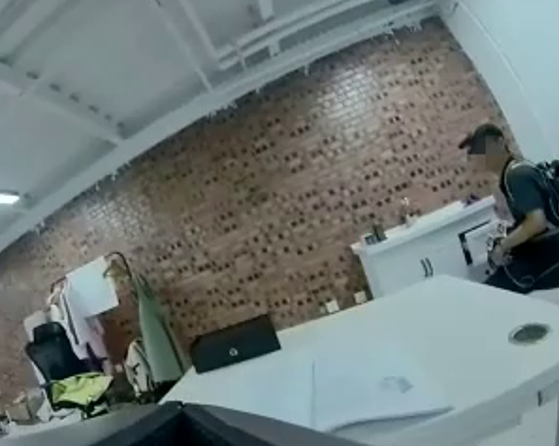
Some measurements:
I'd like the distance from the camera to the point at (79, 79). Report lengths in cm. 184.7
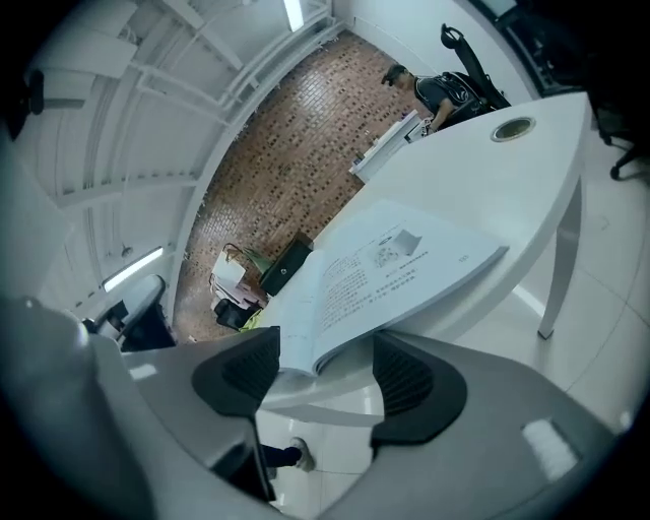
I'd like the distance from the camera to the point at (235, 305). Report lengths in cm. 228.3
